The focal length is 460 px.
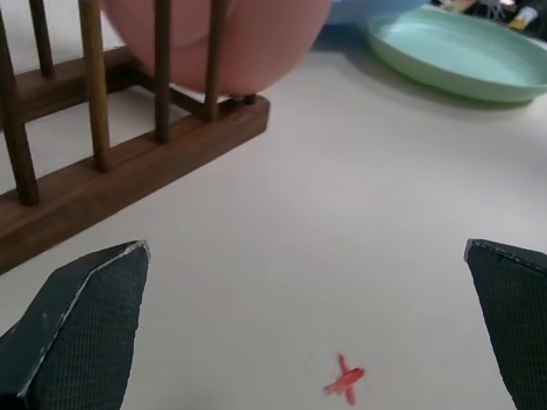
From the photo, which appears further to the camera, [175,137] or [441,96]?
[441,96]

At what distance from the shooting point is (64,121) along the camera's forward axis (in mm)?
286

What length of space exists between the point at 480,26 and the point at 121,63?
16.79 inches

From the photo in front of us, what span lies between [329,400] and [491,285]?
0.325 feet

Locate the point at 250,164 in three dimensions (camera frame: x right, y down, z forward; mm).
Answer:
(-14, -25, 286)

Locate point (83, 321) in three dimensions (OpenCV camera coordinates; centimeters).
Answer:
(-2.9, 1.8, 6.9)

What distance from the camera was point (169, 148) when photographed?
24.7 cm

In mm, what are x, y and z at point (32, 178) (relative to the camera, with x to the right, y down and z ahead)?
(-101, -11, 190)

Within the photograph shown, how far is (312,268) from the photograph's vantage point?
22.3cm

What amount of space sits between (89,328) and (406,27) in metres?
0.55

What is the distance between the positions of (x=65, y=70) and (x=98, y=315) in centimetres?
26.9

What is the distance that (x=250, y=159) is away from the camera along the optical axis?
289 millimetres

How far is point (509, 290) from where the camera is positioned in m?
0.09

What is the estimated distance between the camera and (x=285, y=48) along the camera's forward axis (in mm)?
256

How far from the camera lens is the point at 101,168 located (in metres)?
0.22

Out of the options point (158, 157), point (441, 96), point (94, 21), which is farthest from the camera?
point (441, 96)

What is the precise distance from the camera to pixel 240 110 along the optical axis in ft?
0.94

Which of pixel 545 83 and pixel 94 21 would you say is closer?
pixel 94 21

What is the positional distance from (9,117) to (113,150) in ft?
0.21

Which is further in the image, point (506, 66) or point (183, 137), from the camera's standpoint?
point (506, 66)

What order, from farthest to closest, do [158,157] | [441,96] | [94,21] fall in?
[441,96] → [158,157] → [94,21]

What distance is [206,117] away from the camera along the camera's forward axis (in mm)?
273

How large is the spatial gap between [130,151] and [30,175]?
0.187ft
